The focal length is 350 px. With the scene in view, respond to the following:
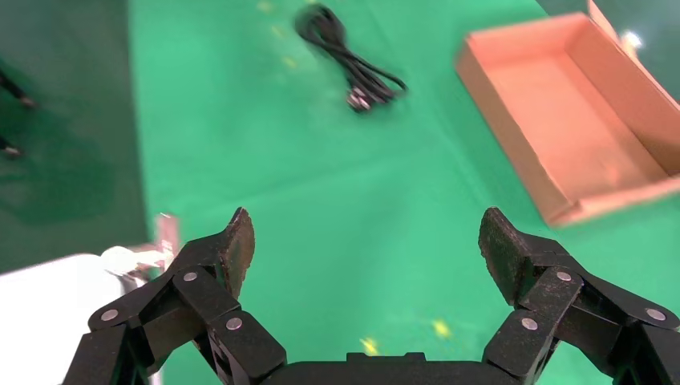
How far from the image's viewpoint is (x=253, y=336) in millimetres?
77

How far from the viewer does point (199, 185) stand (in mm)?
349

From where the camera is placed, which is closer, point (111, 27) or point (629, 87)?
point (629, 87)

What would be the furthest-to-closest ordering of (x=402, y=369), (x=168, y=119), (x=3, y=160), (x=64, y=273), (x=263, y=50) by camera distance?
(x=3, y=160), (x=263, y=50), (x=168, y=119), (x=64, y=273), (x=402, y=369)

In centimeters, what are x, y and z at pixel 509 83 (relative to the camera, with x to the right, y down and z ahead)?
(21.7, -14.6, 45.2)

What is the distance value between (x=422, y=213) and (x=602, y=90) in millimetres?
325

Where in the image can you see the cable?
(354,60)

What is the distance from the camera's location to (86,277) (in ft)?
0.967

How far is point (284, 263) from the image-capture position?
0.321 meters

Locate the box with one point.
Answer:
(513, 105)

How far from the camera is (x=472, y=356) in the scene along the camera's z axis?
30.0 cm

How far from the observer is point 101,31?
151.2 cm

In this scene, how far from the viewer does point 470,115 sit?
16.80 inches

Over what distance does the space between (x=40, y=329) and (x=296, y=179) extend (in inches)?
9.58

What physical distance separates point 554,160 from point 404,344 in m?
0.277

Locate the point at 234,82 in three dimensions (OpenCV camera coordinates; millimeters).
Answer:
(-128, -136, 415)

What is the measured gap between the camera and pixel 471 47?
1.406 ft

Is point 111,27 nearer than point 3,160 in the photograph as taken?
No

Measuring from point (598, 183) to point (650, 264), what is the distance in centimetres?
9.7
